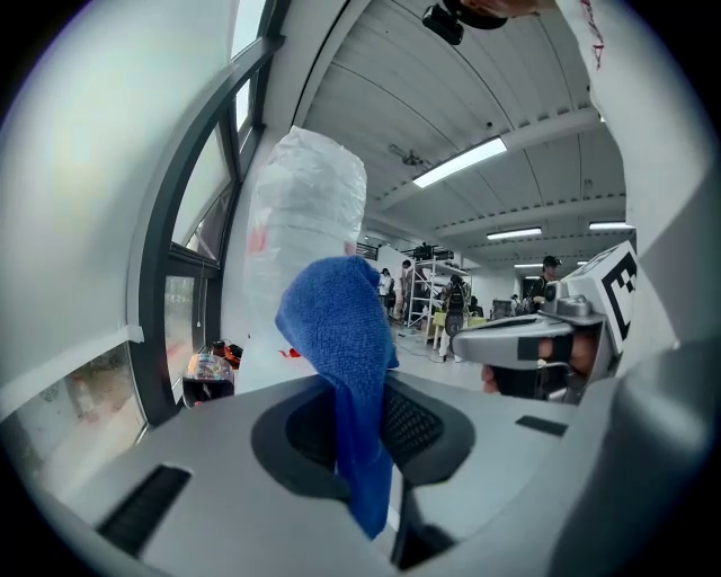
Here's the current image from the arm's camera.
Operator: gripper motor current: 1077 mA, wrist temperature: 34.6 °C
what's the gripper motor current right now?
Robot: 1077 mA
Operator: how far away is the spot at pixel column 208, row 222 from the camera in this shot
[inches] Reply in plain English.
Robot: Close to 40.8 inches.
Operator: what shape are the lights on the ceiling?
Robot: long thin rectangles
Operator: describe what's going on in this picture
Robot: a gripper is holding up a blue cloth in a large, bright indoor space, with dark-framed windows on the left and a tall whitish wrapped thing behind the cloth. on the right there's another handheld device with a black and white marker on it. several people and a white rack are further back in the room.
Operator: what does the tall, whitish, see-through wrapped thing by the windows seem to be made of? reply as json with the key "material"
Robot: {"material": "plastic"}
